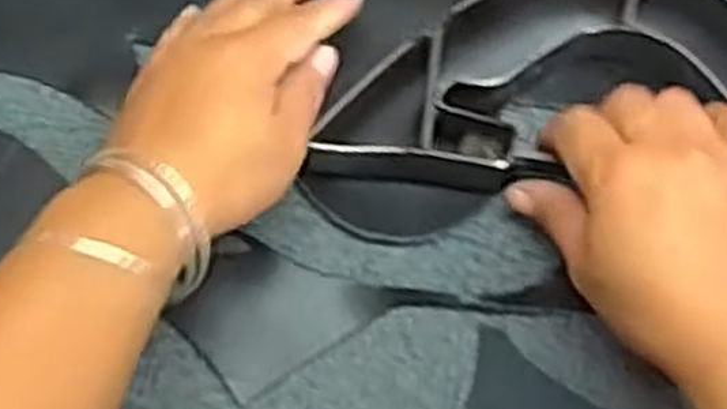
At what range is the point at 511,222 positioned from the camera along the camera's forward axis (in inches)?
19.42

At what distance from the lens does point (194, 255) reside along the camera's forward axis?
41.7 cm

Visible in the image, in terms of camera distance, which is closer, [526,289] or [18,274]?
[18,274]

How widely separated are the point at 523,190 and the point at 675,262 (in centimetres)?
9.0

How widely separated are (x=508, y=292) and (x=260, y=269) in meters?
0.11

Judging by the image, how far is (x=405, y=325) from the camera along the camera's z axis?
1.561ft

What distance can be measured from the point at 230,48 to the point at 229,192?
5.9 cm

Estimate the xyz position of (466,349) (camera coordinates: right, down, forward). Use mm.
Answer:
(44, 62, 472)

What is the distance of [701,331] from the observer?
39.3 centimetres

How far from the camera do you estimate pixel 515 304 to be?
0.48m

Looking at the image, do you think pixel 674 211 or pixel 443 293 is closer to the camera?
pixel 674 211

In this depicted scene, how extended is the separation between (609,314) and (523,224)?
82 mm

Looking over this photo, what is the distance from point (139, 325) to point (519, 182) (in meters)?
0.18

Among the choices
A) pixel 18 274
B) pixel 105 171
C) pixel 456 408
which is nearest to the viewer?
pixel 18 274

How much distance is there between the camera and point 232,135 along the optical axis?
1.388ft

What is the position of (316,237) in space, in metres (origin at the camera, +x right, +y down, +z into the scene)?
(-0.021, 0.015, 0.486)

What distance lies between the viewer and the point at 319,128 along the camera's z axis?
0.48 meters

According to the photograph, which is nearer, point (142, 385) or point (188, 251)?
point (188, 251)

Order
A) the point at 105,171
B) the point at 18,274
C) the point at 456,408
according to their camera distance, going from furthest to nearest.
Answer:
the point at 456,408 → the point at 105,171 → the point at 18,274

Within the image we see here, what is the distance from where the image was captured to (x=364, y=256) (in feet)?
1.59

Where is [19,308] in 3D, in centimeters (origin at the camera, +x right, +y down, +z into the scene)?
(-11.8, 3.6, 37.0)

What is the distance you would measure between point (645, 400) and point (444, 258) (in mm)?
102

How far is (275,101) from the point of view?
44.2 centimetres
